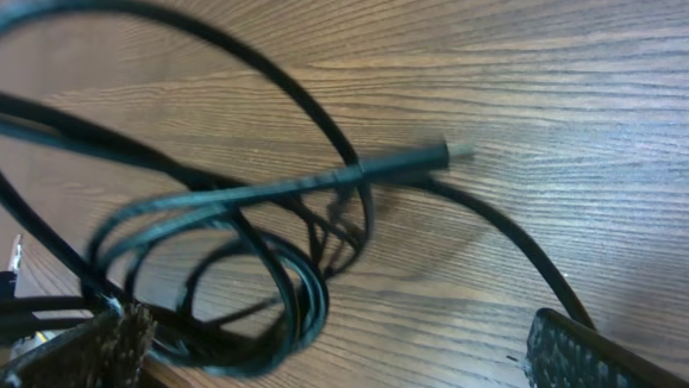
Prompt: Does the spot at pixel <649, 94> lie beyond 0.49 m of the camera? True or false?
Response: false

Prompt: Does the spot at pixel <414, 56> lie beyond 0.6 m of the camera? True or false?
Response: false

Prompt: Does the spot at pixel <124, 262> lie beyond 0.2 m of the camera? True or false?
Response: true

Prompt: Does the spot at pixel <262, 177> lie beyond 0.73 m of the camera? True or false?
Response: false

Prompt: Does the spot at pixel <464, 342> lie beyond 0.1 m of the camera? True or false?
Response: true

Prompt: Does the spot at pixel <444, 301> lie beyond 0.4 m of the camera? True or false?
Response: false

